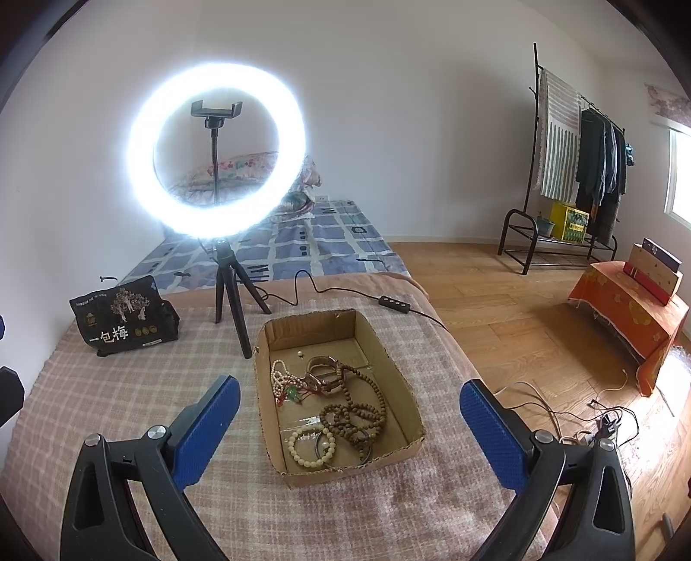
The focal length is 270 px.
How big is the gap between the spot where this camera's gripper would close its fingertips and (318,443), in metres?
0.221

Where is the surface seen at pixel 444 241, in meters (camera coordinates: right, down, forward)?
(0.736, -0.443, 1.898)

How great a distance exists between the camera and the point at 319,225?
112.1 cm

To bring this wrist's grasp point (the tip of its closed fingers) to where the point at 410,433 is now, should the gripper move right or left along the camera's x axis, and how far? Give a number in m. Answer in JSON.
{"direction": "right", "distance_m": 0.075}

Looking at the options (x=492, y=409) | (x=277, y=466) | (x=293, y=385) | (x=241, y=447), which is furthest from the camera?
(x=293, y=385)

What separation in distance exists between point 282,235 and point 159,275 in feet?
1.639

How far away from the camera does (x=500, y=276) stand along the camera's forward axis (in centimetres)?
145.0

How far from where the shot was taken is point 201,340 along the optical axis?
458mm

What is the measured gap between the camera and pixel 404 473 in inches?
10.42

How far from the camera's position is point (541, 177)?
49.83 inches

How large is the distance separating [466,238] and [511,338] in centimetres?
116.8

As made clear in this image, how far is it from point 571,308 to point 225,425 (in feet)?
5.655

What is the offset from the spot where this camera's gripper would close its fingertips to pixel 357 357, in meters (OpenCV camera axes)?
(0.016, 0.058, 0.297)

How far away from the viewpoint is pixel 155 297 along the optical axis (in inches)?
15.71

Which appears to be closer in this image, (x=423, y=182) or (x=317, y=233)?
(x=317, y=233)

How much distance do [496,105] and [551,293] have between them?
139.1cm

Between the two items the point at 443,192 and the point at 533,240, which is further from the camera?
the point at 443,192

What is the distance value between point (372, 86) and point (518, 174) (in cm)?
131.4

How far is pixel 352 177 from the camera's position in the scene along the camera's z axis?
157.4 cm

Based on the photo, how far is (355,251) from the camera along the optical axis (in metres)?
0.880

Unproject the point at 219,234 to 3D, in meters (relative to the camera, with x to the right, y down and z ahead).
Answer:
(-0.200, -0.102, 0.372)

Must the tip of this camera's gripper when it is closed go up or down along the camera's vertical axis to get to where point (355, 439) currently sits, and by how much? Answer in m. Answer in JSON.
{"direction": "down", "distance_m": 0.130}

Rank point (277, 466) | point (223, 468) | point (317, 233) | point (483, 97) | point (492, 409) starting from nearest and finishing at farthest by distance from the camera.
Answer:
1. point (492, 409)
2. point (277, 466)
3. point (223, 468)
4. point (317, 233)
5. point (483, 97)

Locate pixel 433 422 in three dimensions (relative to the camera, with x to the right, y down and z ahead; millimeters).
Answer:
(119, 169, 326)

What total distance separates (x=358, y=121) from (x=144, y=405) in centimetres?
171.1

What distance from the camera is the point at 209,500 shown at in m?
0.215

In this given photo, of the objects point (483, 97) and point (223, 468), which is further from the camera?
point (483, 97)
